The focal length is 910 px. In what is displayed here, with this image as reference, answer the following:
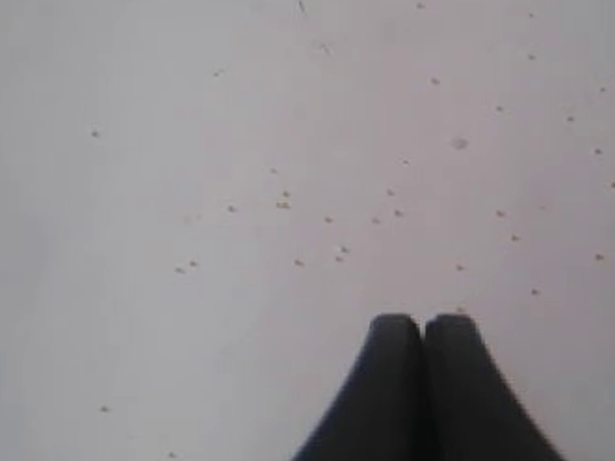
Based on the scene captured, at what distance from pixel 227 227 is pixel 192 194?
0.016 metres

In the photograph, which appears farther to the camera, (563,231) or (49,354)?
(49,354)

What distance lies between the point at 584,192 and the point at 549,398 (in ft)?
0.216

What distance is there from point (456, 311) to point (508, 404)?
203mm

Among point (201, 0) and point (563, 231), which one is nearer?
point (563, 231)

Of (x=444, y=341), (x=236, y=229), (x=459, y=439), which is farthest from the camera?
(x=236, y=229)

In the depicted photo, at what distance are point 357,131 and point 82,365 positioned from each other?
117mm

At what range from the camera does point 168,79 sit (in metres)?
0.310

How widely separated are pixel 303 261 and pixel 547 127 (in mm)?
90

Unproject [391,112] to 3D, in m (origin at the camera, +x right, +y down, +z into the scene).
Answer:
(0.027, -0.039, 0.297)

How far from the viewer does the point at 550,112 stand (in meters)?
0.288

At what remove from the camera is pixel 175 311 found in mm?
310

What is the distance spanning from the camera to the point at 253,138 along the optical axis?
305 millimetres

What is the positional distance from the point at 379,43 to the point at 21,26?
12.2 cm

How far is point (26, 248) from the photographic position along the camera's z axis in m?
0.318

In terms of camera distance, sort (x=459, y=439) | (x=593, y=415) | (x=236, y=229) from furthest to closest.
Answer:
1. (x=236, y=229)
2. (x=593, y=415)
3. (x=459, y=439)

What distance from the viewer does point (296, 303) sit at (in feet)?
0.992

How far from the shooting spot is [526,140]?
0.290m

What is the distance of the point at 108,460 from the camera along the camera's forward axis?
1.029 ft

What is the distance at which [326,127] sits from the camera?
30.1 cm

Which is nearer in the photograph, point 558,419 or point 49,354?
point 558,419

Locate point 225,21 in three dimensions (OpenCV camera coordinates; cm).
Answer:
(-2.8, -7.0, 30.7)

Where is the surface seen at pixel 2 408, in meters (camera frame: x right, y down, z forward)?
(-0.098, 0.057, 0.320)
